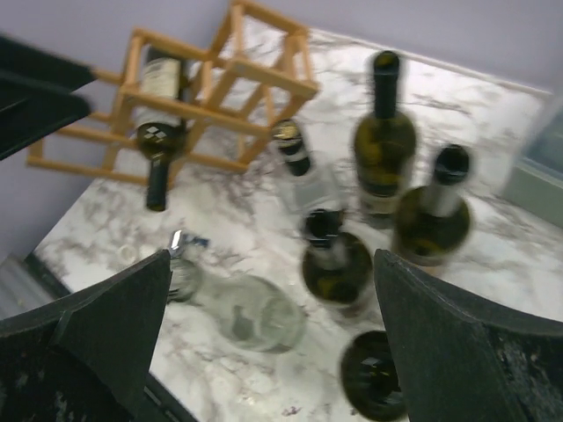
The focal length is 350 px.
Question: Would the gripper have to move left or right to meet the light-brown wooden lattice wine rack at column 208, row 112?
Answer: Left

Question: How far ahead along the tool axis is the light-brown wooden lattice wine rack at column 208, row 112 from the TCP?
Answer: 34.3 centimetres

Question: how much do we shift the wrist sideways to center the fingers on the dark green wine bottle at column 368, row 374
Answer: Right by 7.5 centimetres

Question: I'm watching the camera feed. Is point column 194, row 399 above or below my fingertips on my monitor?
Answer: Below

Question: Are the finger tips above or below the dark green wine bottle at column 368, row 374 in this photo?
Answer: Above

